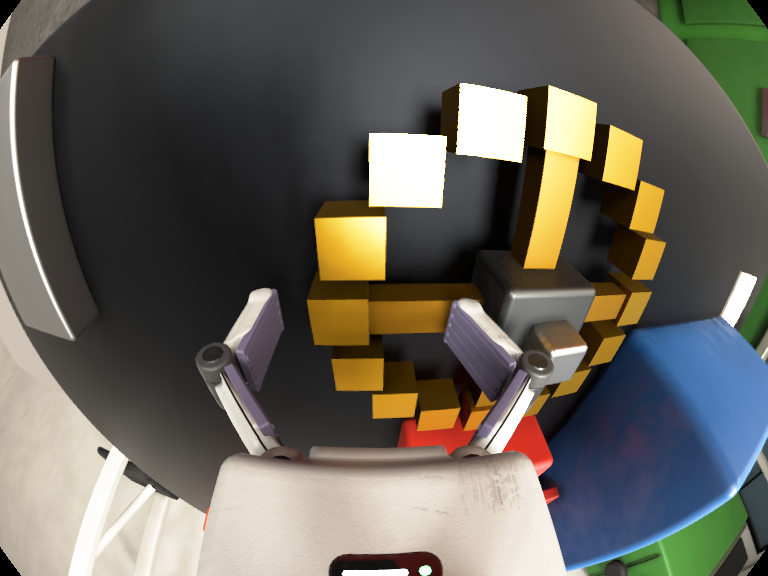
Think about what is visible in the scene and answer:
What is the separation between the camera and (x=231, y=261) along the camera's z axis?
0.164m

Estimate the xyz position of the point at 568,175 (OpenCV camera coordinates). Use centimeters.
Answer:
(8.4, -5.1, 10.1)

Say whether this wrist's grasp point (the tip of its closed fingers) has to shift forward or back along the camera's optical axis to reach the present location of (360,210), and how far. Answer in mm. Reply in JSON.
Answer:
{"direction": "back", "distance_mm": 21}

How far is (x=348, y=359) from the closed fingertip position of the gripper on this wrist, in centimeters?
3.1

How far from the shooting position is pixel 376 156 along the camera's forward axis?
9.4 centimetres

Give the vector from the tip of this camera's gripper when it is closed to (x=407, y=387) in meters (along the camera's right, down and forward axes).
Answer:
(0.020, 0.051, 0.032)

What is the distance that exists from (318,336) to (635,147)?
192 millimetres

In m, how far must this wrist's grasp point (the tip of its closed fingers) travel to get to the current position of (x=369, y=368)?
0.035

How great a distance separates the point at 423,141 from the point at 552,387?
0.659ft

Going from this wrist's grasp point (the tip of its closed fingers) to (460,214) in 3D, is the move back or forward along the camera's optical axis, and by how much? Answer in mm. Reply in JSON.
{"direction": "forward", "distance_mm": 20}

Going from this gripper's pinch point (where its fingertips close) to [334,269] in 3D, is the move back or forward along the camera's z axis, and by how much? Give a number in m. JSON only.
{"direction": "back", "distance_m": 0.019}

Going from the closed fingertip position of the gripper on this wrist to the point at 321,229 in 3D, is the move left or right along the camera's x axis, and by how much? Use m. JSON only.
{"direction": "left", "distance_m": 0.019}

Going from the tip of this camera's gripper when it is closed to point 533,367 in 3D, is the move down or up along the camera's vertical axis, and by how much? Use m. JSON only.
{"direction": "down", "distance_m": 0.017}

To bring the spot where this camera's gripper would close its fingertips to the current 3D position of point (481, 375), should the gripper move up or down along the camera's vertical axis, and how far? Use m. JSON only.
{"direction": "down", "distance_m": 0.025}

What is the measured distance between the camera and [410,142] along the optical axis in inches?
3.59

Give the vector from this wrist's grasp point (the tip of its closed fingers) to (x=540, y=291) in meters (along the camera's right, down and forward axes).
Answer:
(0.074, -0.011, -0.027)

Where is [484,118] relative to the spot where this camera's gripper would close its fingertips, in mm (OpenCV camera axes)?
(43, -75, -49)

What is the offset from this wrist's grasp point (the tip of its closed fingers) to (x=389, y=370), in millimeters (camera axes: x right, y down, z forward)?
(9, 43, 45)

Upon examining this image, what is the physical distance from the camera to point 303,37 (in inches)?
3.87

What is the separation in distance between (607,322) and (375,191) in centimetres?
20.0
